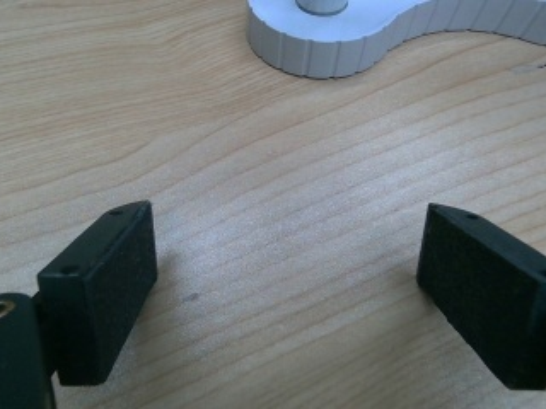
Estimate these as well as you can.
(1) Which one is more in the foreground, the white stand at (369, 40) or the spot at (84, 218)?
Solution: The spot at (84, 218).
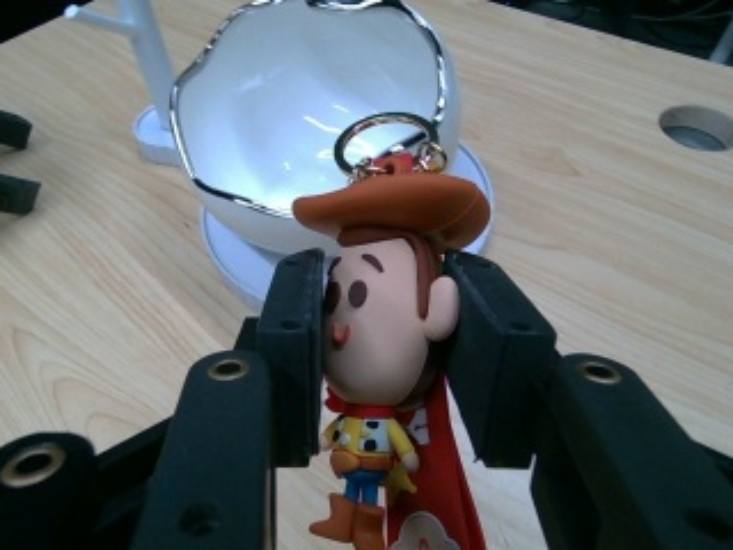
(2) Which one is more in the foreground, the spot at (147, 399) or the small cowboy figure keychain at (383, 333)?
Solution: The small cowboy figure keychain at (383, 333).
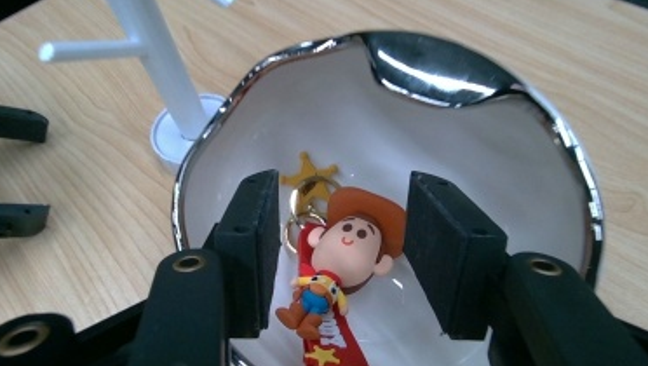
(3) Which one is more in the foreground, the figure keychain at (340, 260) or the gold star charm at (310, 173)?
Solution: The figure keychain.
